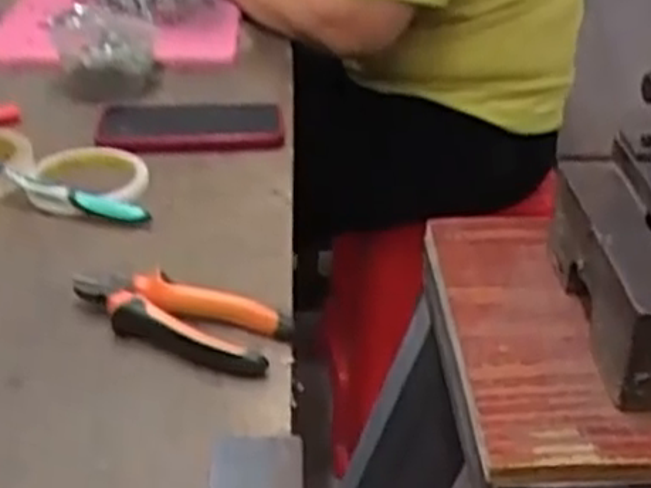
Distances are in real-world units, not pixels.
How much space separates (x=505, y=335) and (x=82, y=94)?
1.751 ft

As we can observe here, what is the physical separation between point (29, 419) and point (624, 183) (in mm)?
459

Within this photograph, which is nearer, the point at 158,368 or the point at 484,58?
the point at 158,368

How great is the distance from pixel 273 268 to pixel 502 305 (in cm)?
17.6

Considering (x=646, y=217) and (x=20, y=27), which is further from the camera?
(x=20, y=27)

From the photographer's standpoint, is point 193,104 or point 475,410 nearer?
point 475,410

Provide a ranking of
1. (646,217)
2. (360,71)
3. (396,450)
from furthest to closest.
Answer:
(360,71) → (396,450) → (646,217)

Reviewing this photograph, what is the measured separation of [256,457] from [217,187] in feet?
1.086

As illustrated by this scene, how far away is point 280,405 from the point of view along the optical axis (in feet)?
1.853

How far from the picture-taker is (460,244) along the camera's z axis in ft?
2.612

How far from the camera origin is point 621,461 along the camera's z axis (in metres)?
0.579

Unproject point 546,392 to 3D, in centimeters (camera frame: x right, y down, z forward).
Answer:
(14.7, 9.9, 63.1)

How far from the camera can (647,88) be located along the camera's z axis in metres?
0.617

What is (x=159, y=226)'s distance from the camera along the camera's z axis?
0.746 meters

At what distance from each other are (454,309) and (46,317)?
28.9cm

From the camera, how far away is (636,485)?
0.586m

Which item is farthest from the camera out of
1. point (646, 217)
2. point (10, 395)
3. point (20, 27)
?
point (20, 27)

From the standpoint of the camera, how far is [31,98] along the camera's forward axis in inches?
36.39

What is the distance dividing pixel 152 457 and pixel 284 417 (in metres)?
0.078

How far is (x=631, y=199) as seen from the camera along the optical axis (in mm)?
704

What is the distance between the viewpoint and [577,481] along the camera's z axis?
0.581m

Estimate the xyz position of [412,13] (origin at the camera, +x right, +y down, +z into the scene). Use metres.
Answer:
(0.106, -0.283, 1.174)

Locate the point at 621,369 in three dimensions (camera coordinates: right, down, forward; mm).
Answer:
(187, 79, 598)
